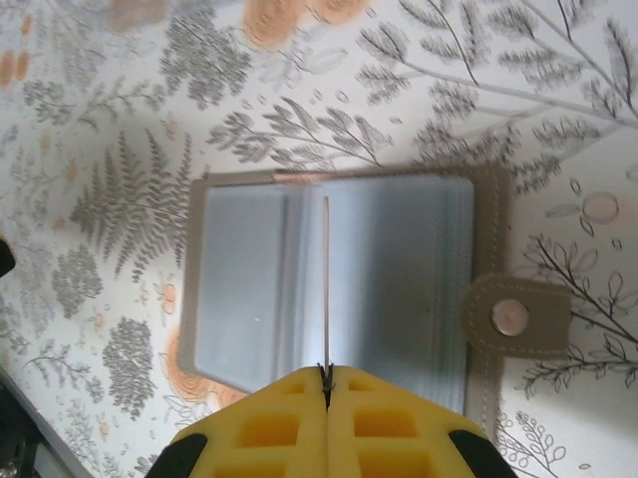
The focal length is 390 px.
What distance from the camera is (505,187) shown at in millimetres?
133

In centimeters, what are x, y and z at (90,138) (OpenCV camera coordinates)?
(-17.5, -7.5, 29.0)

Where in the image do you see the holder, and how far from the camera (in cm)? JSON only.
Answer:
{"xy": [399, 269], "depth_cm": 14.9}

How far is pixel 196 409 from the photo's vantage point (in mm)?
211

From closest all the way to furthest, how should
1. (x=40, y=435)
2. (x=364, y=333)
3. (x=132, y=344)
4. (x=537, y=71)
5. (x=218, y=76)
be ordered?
1. (x=537, y=71)
2. (x=364, y=333)
3. (x=218, y=76)
4. (x=132, y=344)
5. (x=40, y=435)

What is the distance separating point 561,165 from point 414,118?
55 millimetres

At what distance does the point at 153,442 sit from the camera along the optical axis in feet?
0.750

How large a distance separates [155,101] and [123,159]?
0.048 metres

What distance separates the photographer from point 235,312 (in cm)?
18.4

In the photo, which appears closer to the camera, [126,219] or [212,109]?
[212,109]

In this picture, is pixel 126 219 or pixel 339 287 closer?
pixel 339 287

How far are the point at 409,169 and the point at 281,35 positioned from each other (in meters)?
0.100

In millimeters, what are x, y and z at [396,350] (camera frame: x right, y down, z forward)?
(28, 42, 148)

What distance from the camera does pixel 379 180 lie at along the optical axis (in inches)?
6.15

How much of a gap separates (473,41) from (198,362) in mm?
191

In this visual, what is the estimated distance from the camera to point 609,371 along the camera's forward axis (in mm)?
114

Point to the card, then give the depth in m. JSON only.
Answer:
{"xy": [326, 284], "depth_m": 0.163}

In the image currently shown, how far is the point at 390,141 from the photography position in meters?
0.157

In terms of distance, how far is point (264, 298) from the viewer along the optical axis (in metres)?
0.175
